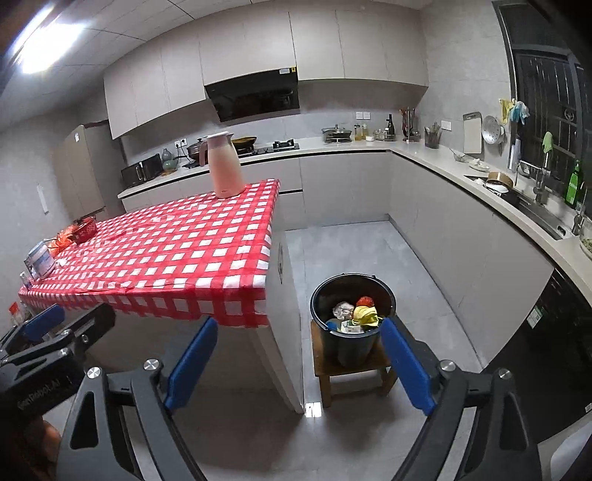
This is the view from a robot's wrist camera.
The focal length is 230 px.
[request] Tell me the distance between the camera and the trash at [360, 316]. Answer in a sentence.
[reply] It's about 2.1 ft away.
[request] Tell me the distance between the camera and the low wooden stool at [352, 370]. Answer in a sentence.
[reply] It's about 2.2 ft away.
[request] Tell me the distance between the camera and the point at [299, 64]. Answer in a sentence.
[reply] It's about 5.1 ft away.
